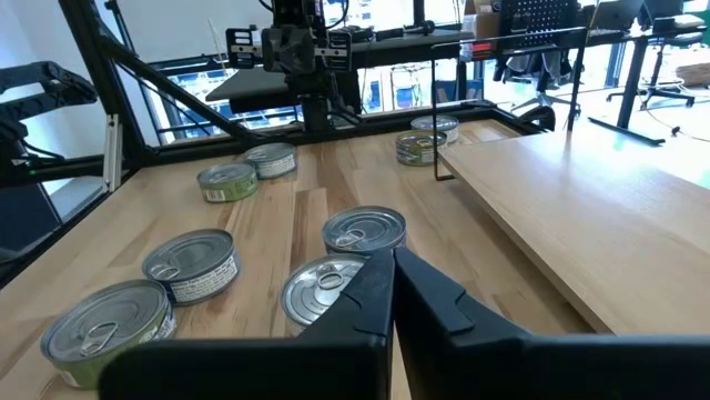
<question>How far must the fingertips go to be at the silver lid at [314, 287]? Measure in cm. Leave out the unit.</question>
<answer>19.8</answer>
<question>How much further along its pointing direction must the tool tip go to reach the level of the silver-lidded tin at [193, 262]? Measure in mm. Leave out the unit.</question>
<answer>205</answer>
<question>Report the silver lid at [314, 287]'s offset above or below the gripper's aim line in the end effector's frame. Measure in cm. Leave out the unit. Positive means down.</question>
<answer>11.3</answer>
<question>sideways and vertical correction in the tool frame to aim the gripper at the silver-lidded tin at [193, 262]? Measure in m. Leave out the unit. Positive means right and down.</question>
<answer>[-0.172, 0.121]</answer>
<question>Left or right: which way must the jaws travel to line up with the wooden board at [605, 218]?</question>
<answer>right</answer>
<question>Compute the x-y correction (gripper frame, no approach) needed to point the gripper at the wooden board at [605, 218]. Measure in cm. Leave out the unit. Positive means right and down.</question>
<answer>[20.3, 7.0]</answer>
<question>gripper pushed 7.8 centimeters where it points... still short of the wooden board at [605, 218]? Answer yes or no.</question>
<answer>Yes.</answer>
